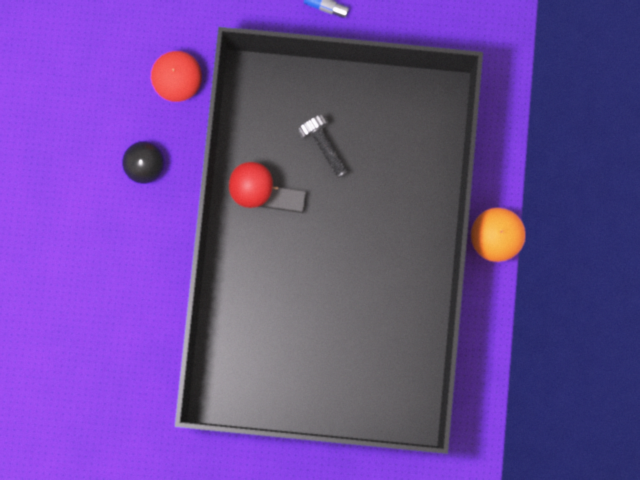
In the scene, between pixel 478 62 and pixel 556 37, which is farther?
pixel 556 37

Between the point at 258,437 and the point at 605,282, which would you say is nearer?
the point at 258,437

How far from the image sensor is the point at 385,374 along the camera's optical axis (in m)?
2.212

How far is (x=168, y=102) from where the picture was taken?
2261 mm

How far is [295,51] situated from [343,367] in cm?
49.8

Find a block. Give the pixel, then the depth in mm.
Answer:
(286, 200), 2220 mm

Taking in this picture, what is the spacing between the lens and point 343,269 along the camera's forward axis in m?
2.230

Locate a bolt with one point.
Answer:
(323,142)

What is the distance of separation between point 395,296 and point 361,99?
316mm

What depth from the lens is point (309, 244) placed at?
7.330ft

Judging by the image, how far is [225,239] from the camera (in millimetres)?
2235

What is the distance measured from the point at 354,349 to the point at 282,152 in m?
0.329

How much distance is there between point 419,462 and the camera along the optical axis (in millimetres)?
2201

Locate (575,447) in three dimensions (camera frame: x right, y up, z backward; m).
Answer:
(0.548, -0.445, -3.070)

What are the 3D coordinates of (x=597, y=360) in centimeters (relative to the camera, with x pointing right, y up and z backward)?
(59.9, -26.0, -309.0)

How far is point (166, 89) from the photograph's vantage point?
2.200 metres

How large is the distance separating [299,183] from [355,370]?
305mm

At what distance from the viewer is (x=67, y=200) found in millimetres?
2245
